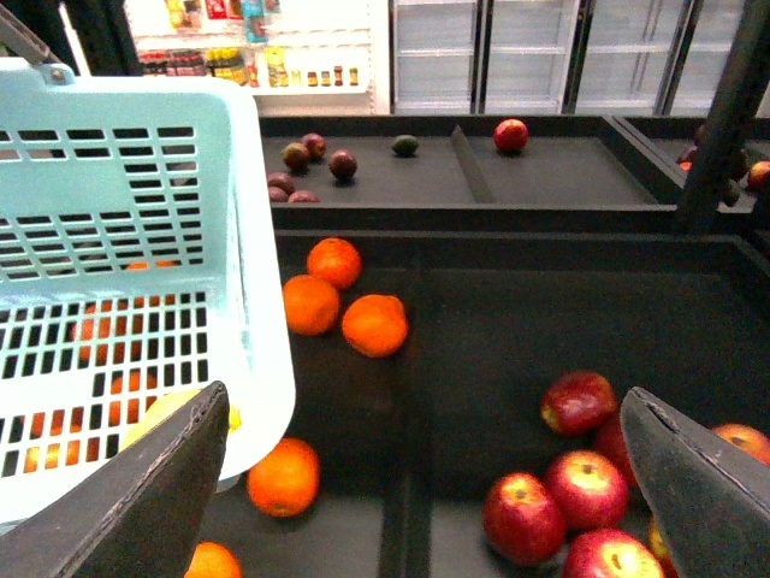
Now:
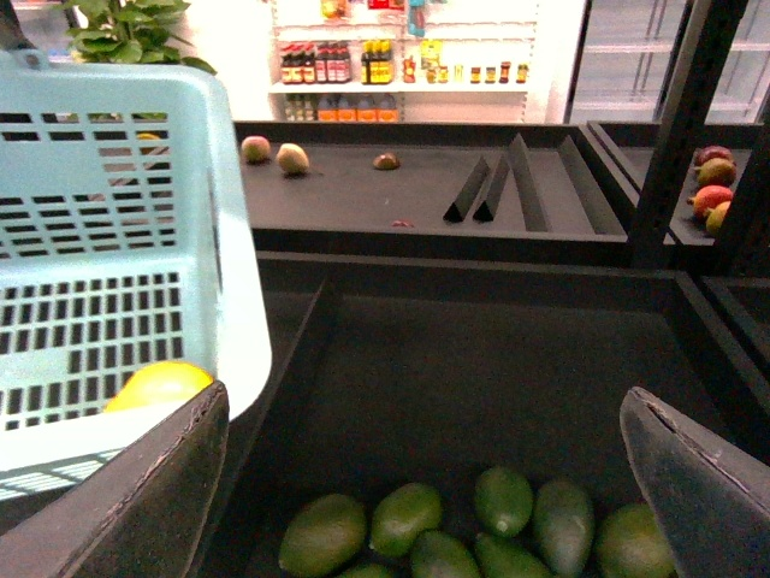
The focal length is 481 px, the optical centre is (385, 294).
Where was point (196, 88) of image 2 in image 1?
moved
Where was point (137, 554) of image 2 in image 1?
on the gripper
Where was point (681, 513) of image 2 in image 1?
on the gripper
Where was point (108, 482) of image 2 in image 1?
on the gripper
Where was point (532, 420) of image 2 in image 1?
hidden
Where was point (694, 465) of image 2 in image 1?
on the gripper
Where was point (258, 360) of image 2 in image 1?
moved
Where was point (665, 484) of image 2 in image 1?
on the gripper
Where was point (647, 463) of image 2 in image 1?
on the gripper
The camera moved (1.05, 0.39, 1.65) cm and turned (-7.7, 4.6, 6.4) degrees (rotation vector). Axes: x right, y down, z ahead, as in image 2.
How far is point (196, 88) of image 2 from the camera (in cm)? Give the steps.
In image 1: it moved, so can't triangulate
Depth by eye ≈ 34.2 cm
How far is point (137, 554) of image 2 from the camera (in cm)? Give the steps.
In image 1: it moves with the camera, so can't triangulate
Depth by eye ≈ 7.0 cm
